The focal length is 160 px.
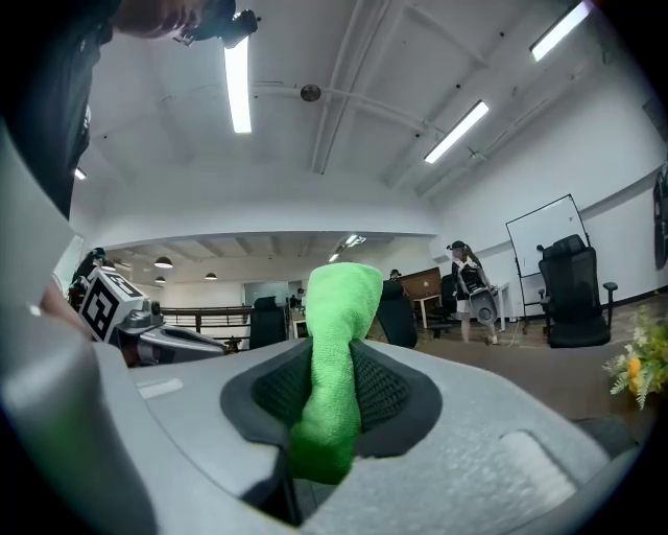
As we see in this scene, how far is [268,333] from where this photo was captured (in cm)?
177.5

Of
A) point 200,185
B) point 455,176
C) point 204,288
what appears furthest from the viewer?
point 204,288

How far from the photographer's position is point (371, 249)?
20.001ft

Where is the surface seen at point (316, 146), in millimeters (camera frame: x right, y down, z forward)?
(-295, -1825, 2184)

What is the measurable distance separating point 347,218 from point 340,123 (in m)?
1.479

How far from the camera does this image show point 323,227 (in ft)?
8.180

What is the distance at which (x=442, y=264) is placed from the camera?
10.951 ft

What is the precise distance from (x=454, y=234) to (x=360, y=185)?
2.309m

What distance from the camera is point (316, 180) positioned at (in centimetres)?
268.7

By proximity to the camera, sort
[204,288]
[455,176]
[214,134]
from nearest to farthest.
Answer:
[214,134]
[455,176]
[204,288]

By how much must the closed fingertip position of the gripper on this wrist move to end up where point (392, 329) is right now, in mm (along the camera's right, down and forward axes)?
(493, 522, 1123)

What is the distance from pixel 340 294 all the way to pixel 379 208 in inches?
123.18

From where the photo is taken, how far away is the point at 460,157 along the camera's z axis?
7.225ft

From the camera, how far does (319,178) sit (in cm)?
271.8

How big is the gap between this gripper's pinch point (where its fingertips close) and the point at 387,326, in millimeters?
1293

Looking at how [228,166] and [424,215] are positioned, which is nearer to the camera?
[228,166]

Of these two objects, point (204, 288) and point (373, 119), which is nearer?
point (373, 119)

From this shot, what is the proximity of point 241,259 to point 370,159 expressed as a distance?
5.433 metres

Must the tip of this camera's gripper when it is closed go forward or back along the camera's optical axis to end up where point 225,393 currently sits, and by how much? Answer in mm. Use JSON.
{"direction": "back", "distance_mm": 59}

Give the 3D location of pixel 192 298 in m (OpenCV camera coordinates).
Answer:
(-5.582, 1.440, 4.854)

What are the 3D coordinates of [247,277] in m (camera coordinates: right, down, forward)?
(-3.260, 0.592, 5.438)

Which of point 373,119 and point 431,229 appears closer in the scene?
point 373,119

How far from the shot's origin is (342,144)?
2199 mm

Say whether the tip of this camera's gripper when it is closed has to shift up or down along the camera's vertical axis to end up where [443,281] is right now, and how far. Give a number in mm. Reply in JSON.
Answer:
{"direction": "down", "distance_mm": 402}

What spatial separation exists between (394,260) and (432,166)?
3099mm

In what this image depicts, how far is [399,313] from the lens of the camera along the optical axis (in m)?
1.364

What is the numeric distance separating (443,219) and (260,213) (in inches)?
149.46
